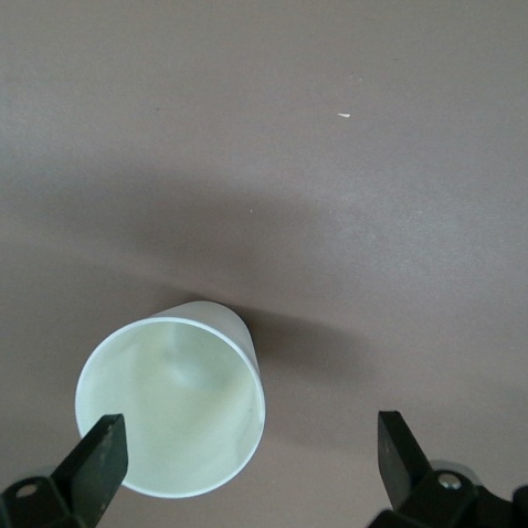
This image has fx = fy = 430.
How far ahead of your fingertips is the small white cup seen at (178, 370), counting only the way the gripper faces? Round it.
8 centimetres.

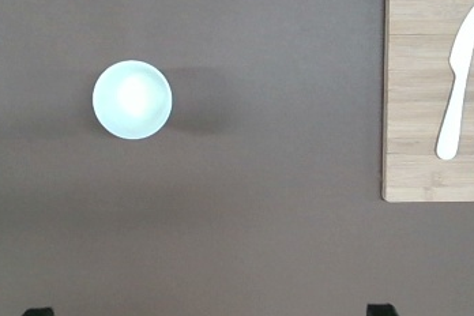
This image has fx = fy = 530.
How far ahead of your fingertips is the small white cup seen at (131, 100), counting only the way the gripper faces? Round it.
35 centimetres.

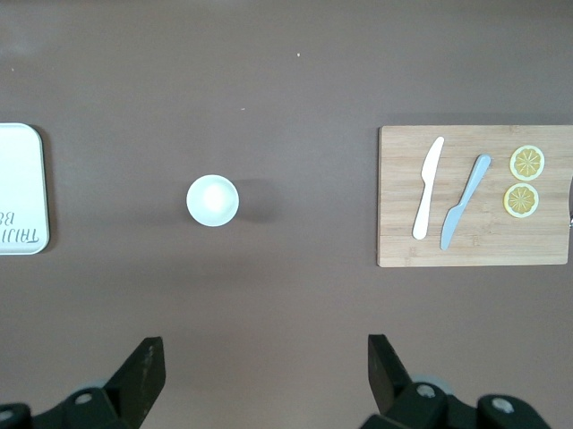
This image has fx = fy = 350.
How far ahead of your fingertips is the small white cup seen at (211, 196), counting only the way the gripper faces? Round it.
35 centimetres.

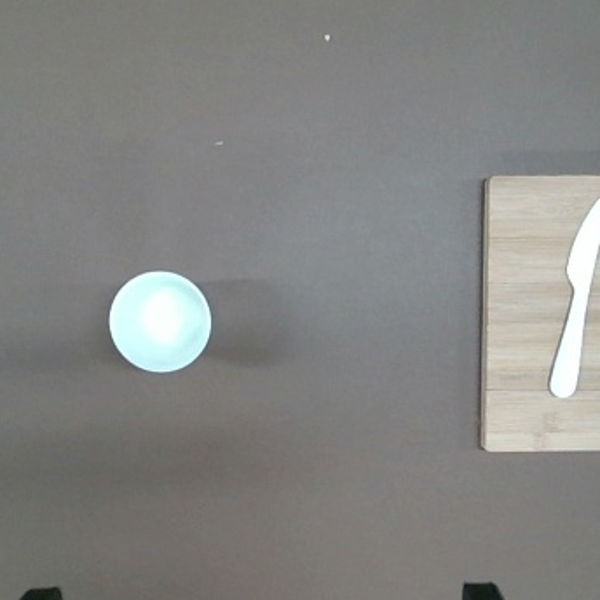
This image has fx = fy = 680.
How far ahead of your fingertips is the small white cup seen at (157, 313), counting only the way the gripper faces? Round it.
35 centimetres.

